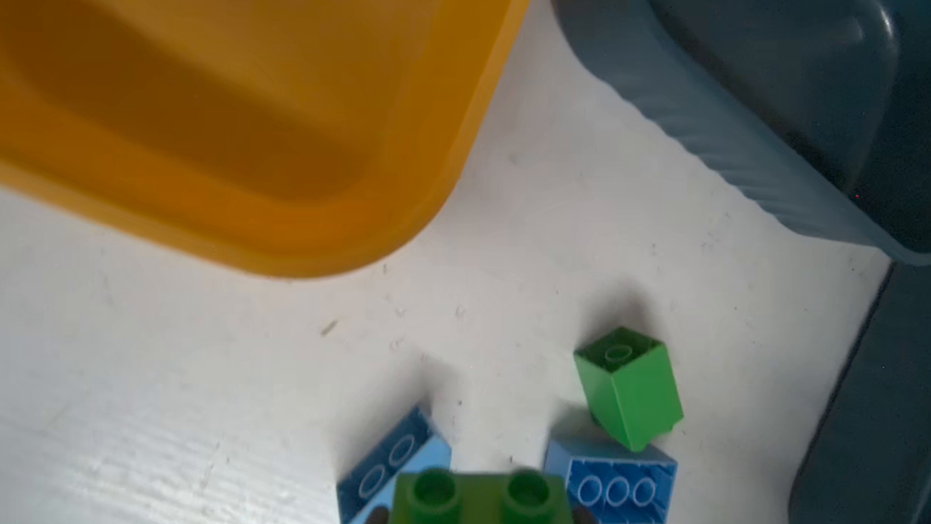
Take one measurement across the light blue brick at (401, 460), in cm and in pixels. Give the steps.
True span ≈ 5.1 cm
Edges: (338, 509), (438, 432)
Span in pixels = √((438 − 338)² + (509 − 432)²) = 126 px
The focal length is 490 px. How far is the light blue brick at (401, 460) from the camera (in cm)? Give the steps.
Distance = focal length × true span ÷ span in pixels = 490 × 5.1 ÷ 126 = 19.8 cm
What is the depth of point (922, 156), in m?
0.266
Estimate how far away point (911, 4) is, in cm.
27.7
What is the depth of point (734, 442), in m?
0.287
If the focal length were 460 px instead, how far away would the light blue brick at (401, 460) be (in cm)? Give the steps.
Distance = focal length × true span ÷ span in pixels = 460 × 5.1 ÷ 126 = 18.6 cm
